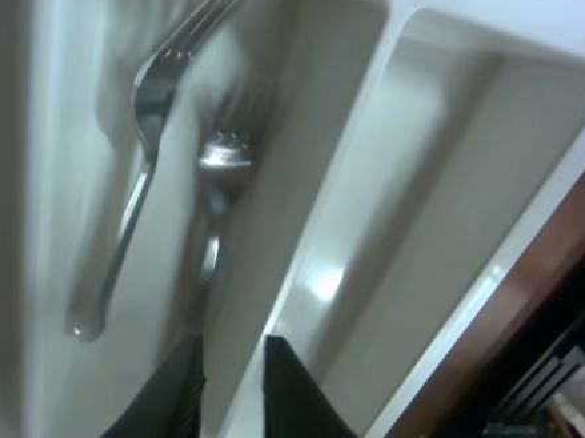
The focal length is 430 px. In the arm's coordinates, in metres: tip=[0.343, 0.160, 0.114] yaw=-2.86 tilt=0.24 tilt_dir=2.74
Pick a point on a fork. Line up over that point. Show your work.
Fork: pixel (163, 69)
Spot straight below the gripper: (181, 131)
Offset right in the picture ≈ -0.006 m
Offset up in the picture ≈ 0.028 m
Picture right, in the arm's axes = (cos(yaw), sin(yaw)) = (cos(-2.86), sin(-2.86)) = (-0.961, -0.278)
Picture up, in the arm's axes = (-sin(yaw), cos(yaw)) = (0.278, -0.961)
Move = offset right * picture right + offset up * picture up = -0.006 * (-0.961, -0.278) + 0.028 * (0.278, -0.961) = (0.014, -0.025) m
Target = tip + move = (0.343, 0.160) + (0.014, -0.025) = (0.357, 0.135) m
Distance to move = sqrt(0.014^2 + (-0.025)^2) = 0.029 m
Lined up already (within 0.02 m)? 0.029 >= 0.02, so no
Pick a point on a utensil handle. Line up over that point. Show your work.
Utensil handle: pixel (89, 304)
Spot straight below the gripper: (181, 131)
Offset right in the picture ≈ -0.057 m
Offset up in the picture ≈ -0.100 m
Picture right, in the arm's axes = (cos(yaw), sin(yaw)) = (cos(-2.86), sin(-2.86)) = (-0.961, -0.278)
Picture up, in the arm's axes = (-sin(yaw), cos(yaw)) = (0.278, -0.961)
Move = offset right * picture right + offset up * picture up = -0.057 * (-0.961, -0.278) + (-0.100) * (0.278, -0.961) = (0.027, 0.112) m
Target = tip + move = (0.343, 0.160) + (0.027, 0.112) = (0.370, 0.272) m
Distance to move = sqrt(0.027^2 + 0.112^2) = 0.115 m
Lined up already (within 0.02 m)? 0.115 >= 0.02, so no
